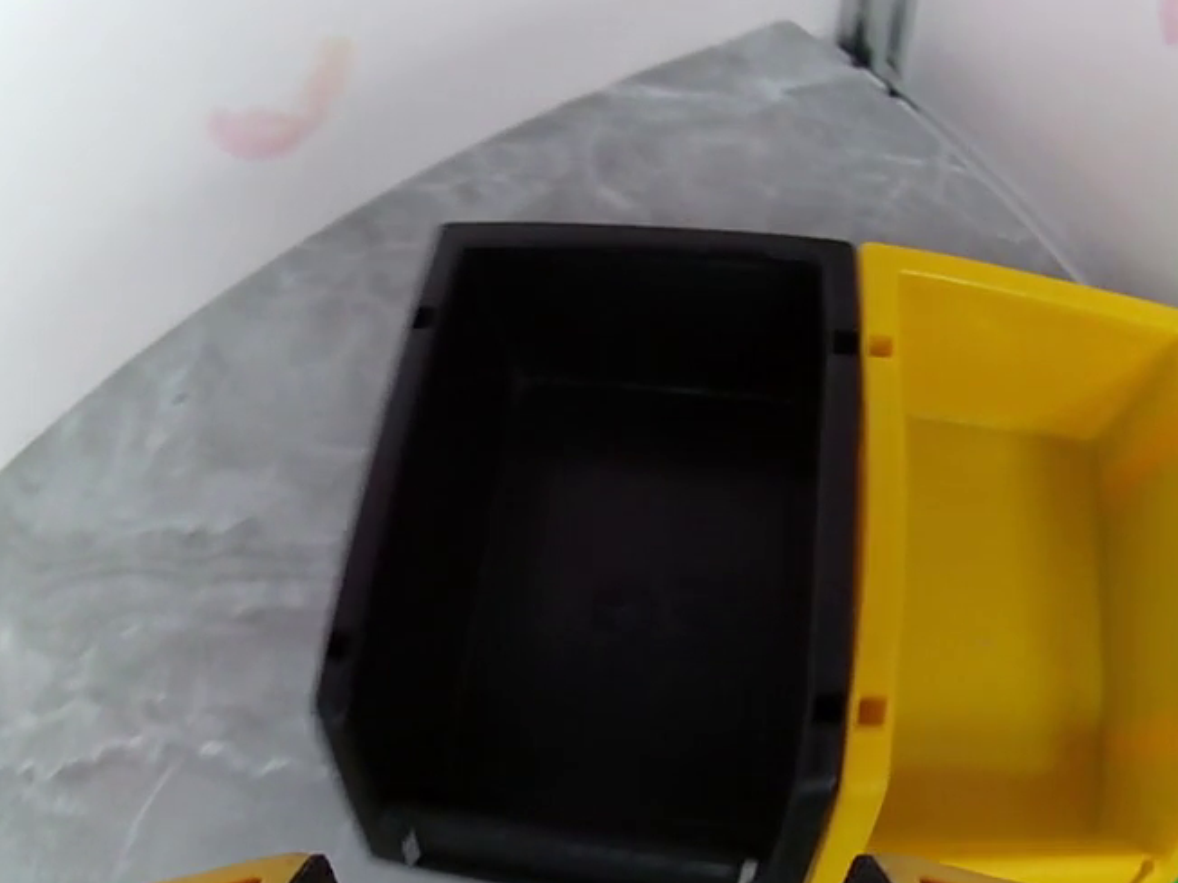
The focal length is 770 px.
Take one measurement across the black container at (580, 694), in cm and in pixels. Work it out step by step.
Physical size ≈ 11.6 cm
Opposite edges: (354, 535), (852, 587)
Apparent size = √((852 - 354)² + (587 - 535)²) = 501 px
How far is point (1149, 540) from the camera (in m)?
0.19
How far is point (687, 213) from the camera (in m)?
0.29
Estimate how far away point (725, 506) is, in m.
0.25
